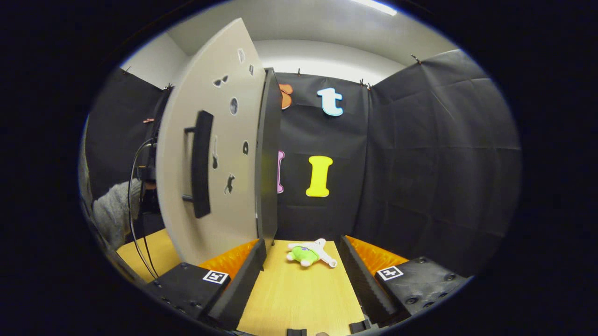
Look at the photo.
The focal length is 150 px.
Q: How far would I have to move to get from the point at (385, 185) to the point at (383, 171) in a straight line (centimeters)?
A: 9.8 centimeters
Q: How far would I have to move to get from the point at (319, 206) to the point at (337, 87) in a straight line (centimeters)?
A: 99.0 centimeters
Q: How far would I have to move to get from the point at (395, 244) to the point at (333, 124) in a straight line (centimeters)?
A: 93.7 centimeters
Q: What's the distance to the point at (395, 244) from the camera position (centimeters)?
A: 63.2 centimeters
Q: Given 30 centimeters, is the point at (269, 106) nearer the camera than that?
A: no
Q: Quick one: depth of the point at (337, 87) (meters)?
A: 0.952 meters
